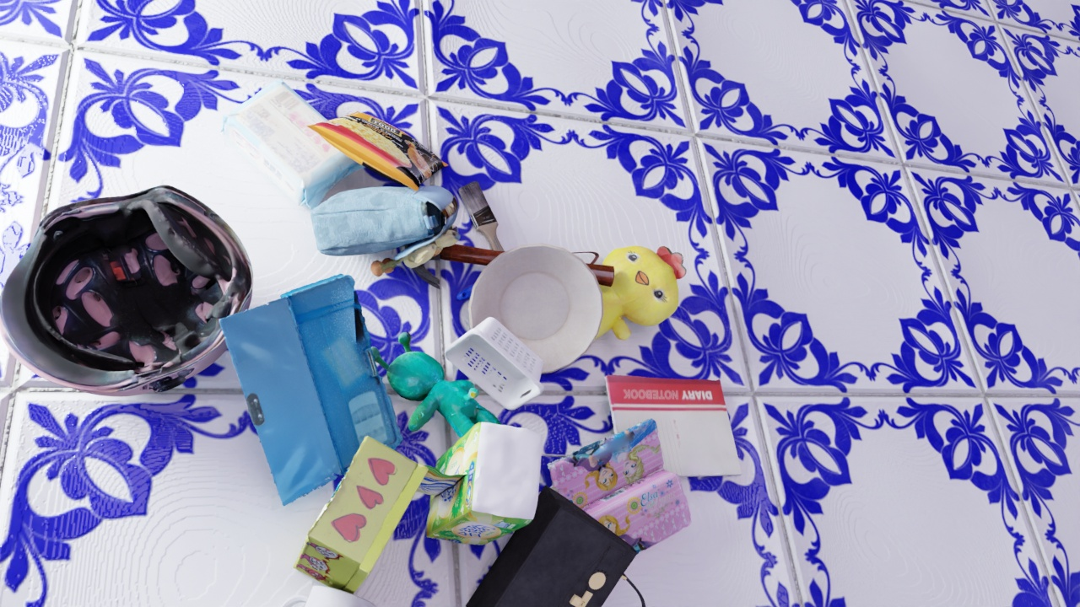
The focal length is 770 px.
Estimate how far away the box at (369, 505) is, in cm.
83.8
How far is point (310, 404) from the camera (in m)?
0.90
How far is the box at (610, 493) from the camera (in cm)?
101.9
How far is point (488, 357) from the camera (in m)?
1.02
